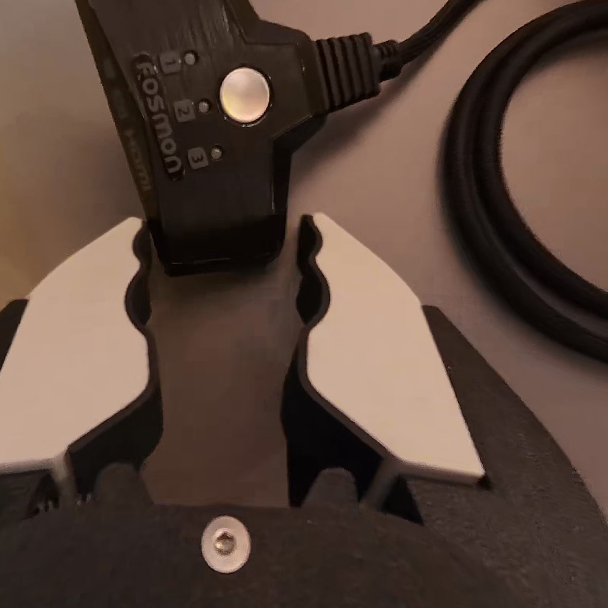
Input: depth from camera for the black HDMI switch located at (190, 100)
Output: 4.1 inches
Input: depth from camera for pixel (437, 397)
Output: 3.1 inches
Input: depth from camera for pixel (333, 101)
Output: 4.8 inches
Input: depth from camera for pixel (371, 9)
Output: 6.0 inches
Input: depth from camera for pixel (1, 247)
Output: 5.5 inches
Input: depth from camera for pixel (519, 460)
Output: 2.9 inches
